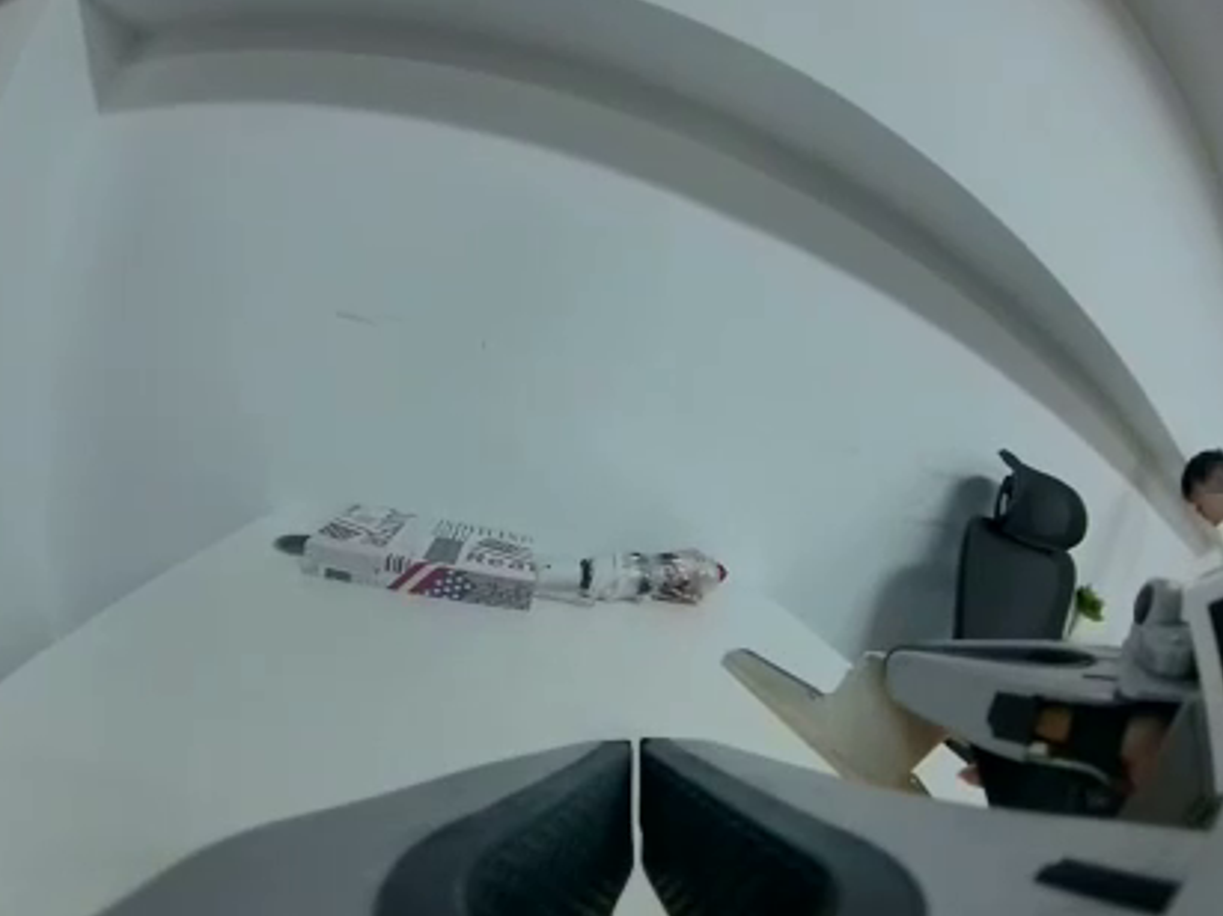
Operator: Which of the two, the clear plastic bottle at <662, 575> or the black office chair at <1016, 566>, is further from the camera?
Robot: the black office chair
